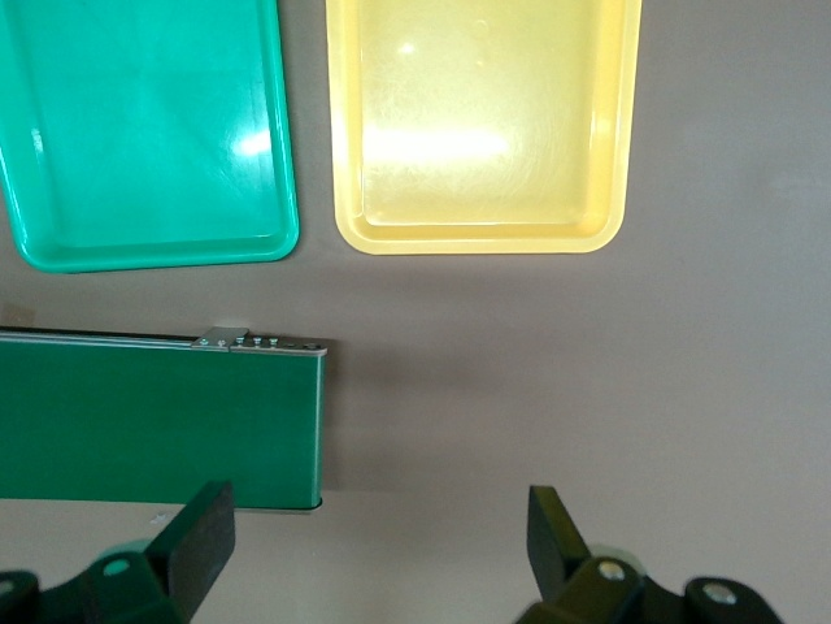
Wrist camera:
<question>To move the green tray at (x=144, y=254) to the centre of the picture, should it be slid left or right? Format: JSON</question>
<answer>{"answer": "right"}</answer>
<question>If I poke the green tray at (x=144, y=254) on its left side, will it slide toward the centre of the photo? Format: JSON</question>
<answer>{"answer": "yes"}</answer>
